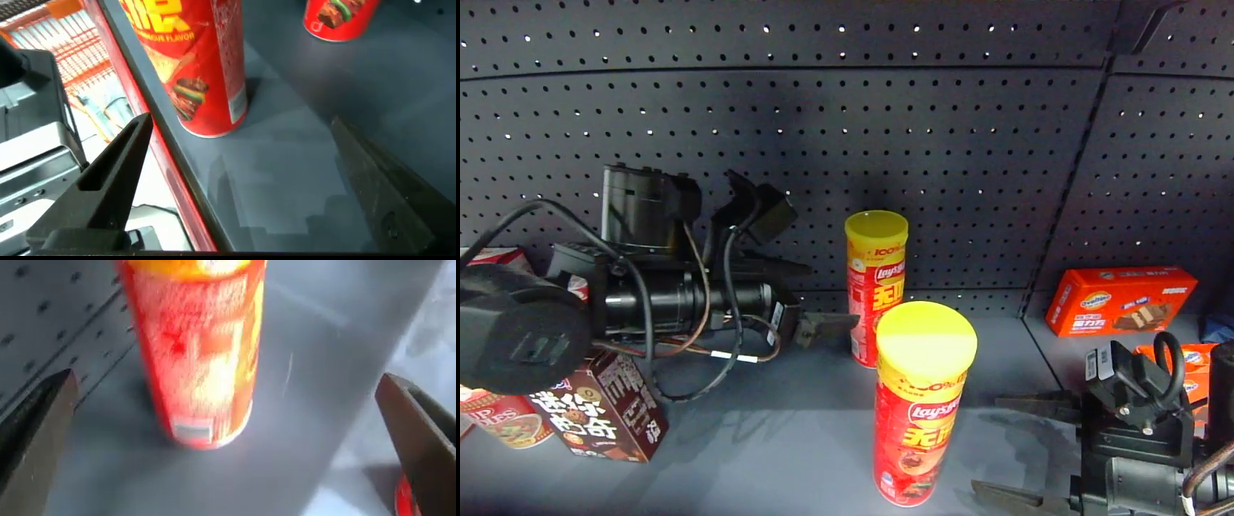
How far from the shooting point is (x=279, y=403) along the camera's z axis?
0.894ft

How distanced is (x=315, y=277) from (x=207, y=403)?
0.649 feet

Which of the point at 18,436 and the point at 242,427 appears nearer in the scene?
the point at 18,436

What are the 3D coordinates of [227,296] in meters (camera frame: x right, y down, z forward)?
(-0.001, -0.029, 0.125)

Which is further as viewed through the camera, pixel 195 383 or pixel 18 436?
pixel 195 383

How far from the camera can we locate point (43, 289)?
185 mm

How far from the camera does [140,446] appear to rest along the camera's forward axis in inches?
9.81

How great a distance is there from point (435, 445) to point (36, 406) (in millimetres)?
104

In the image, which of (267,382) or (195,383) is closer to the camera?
(195,383)

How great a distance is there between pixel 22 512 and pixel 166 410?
0.418 feet

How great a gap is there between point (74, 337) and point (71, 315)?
17 millimetres

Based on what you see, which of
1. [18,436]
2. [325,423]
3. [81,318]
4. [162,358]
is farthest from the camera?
[325,423]

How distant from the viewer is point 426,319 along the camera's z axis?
32.1cm

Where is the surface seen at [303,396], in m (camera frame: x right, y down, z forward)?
(0.053, 0.006, 0.277)

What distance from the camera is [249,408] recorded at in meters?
0.263

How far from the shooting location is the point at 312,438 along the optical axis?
0.855ft

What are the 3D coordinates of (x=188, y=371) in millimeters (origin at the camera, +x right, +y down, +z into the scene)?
(-17, -7, 161)

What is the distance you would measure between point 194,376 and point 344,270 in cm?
23.3

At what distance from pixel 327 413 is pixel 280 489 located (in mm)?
65

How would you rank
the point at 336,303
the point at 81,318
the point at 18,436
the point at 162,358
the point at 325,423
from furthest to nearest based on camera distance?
the point at 336,303 > the point at 325,423 > the point at 81,318 > the point at 162,358 > the point at 18,436

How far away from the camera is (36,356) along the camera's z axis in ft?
0.667

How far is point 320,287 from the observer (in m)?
0.332

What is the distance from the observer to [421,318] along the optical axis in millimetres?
322
